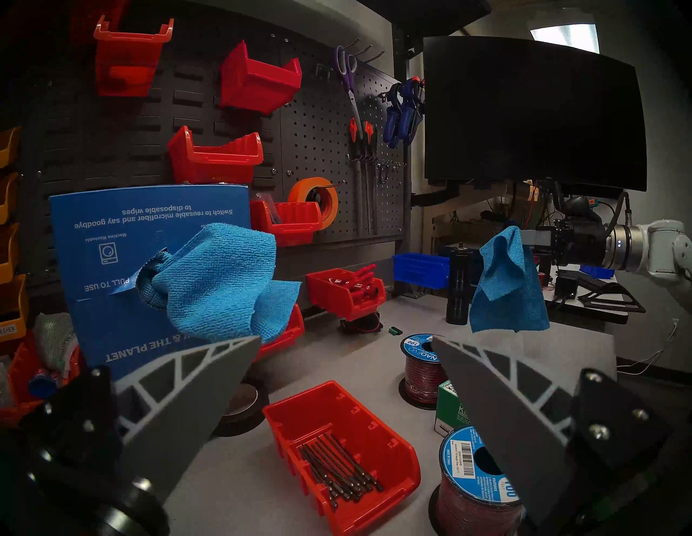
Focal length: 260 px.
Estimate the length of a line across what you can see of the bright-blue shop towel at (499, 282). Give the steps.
Actual size ≈ 15.5 cm
Edge pixels: (489, 240), (511, 330)
Apparent size = sqrt((511 - 489)^2 + (330 - 240)^2) = 93 px
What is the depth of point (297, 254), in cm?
62.3
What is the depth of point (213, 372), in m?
0.077
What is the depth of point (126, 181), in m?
0.370
